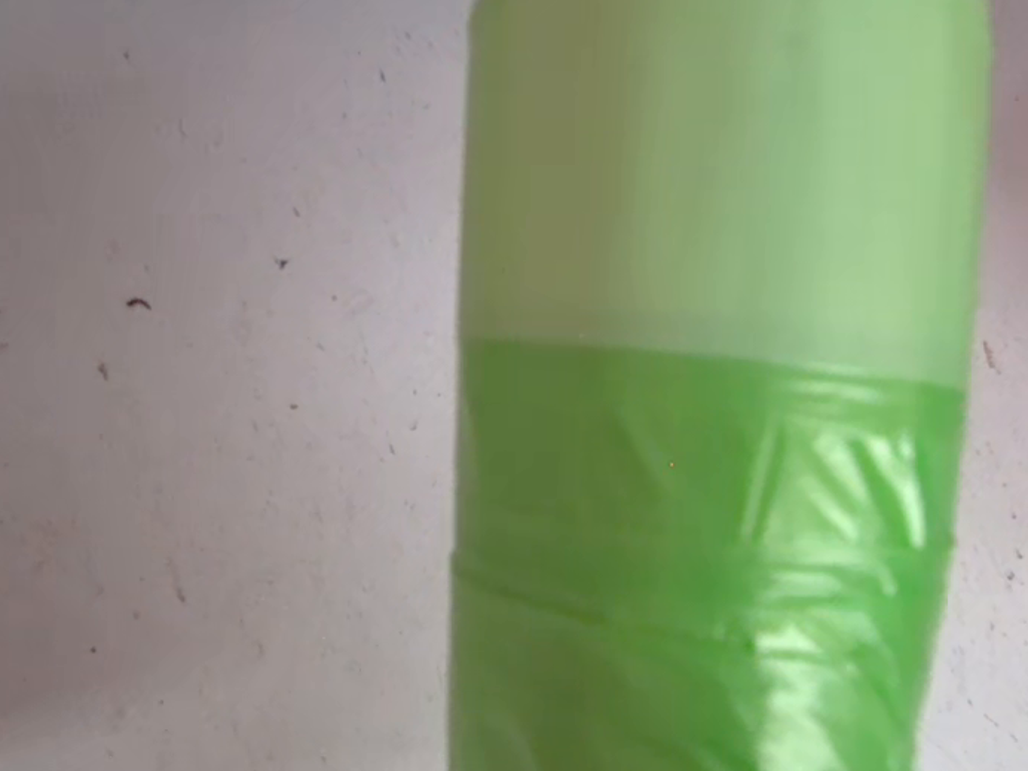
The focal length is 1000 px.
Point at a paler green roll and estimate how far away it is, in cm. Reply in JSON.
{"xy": [731, 64], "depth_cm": 6.4}
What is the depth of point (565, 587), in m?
0.068
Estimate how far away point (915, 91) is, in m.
0.067
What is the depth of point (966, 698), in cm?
25.2
